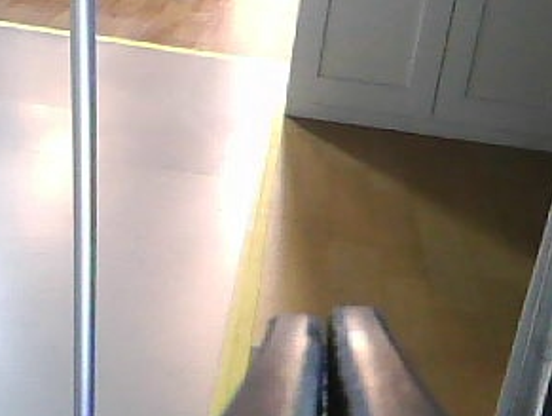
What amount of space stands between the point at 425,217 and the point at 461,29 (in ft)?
2.58

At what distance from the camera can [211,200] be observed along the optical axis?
8.093 feet

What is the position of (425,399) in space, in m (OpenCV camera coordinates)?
(0.015, 0.019, 0.094)

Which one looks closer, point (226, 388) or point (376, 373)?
point (376, 373)

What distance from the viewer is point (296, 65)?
3.06 metres

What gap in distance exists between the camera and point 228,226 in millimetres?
2343

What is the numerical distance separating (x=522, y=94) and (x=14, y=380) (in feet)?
6.72

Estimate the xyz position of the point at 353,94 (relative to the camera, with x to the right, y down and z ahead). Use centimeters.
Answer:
(25.9, -38.1, 310.4)

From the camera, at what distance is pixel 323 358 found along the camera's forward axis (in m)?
0.10

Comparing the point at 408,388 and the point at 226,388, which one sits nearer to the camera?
the point at 408,388

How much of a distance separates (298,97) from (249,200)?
718 millimetres

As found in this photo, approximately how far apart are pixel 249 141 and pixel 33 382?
1.33 m

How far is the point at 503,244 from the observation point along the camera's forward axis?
2474 mm

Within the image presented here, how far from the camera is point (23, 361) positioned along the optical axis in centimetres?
172.6

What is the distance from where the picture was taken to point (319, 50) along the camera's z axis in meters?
3.04

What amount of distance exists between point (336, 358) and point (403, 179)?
268.7cm

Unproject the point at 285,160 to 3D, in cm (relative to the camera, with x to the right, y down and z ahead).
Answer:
(2.7, -14.1, 277.6)

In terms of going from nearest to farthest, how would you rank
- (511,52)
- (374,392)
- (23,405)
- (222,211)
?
(374,392) → (23,405) → (222,211) → (511,52)

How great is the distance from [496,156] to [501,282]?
84.6 cm

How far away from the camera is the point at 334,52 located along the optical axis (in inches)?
119.87

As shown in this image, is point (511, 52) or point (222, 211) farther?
point (511, 52)

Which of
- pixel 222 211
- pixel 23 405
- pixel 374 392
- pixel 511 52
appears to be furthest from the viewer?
pixel 511 52

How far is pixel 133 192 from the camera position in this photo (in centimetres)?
244.1
